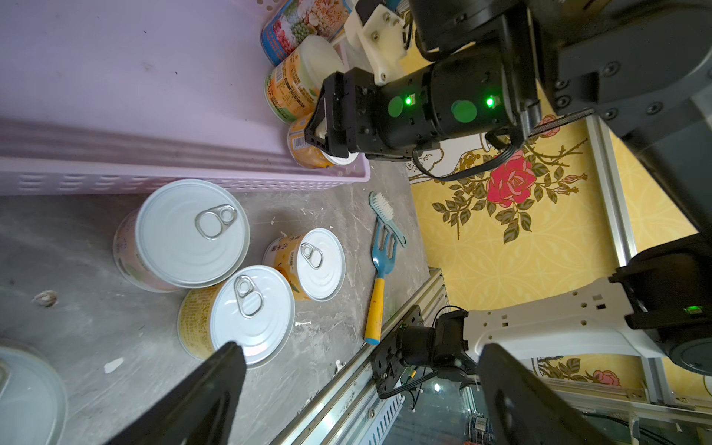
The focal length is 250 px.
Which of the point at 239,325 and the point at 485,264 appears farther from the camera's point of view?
the point at 485,264

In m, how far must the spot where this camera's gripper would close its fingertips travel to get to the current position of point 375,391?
0.365

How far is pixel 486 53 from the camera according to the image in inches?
5.89

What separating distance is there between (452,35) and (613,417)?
831mm

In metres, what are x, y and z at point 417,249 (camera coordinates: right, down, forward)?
(0.154, 0.082, 0.642)

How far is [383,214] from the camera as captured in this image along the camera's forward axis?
51.3 cm

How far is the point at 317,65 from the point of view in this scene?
0.298 m

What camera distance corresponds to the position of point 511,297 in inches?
25.59

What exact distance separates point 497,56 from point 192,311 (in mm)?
271

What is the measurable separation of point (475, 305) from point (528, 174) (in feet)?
1.162

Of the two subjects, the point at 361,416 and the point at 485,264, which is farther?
the point at 485,264

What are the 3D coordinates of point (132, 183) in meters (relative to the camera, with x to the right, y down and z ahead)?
(-0.146, -0.020, 0.161)

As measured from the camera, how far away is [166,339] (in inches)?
8.00

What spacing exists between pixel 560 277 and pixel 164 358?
0.746 metres

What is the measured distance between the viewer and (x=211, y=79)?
27.6 centimetres

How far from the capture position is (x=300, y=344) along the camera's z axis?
0.305m

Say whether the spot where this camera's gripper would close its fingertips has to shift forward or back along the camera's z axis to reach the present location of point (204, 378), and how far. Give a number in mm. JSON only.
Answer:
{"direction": "back", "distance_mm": 18}

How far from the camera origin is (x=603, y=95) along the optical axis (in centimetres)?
12.2

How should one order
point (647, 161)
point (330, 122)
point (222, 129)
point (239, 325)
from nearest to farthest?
point (647, 161), point (239, 325), point (330, 122), point (222, 129)

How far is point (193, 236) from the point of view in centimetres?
18.0

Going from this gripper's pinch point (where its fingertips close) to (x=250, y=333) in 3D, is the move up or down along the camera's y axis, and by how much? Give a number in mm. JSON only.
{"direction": "down", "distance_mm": 38}

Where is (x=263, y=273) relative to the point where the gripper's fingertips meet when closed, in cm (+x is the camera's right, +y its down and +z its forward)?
(-8.3, -0.3, 12.3)

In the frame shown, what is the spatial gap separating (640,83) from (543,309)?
0.912 ft

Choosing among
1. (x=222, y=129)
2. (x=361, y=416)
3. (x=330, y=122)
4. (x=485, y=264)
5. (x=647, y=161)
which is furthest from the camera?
(x=485, y=264)

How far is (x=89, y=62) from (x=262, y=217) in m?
0.182

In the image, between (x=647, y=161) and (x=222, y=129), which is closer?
(x=647, y=161)

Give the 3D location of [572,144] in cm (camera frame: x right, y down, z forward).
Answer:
(47.7, -14.8, 55.0)
